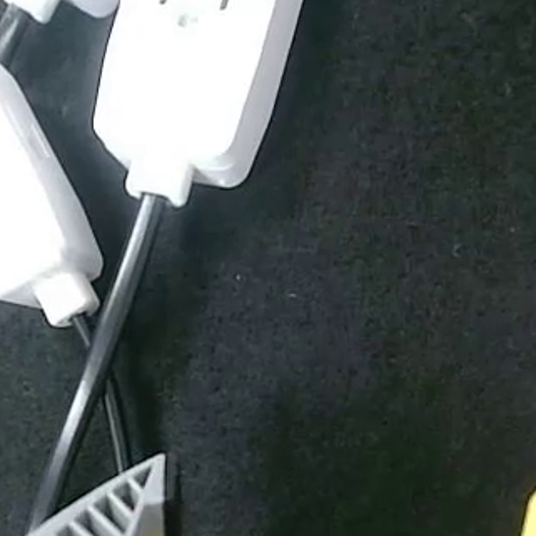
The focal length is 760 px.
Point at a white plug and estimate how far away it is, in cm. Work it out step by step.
Position in the image: (199, 44)
Endpoints: (107, 54), (276, 96)
Apparent size = sqrt((276 - 107)^2 + (96 - 54)^2) = 174 px
Real size ≈ 3.3 cm
Distance from the camera = focal length * real size / apparent size = 760 * 3.3 / 174 = 14.4 cm
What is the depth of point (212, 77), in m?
0.14
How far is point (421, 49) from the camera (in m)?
0.15
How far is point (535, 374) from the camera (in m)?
0.14
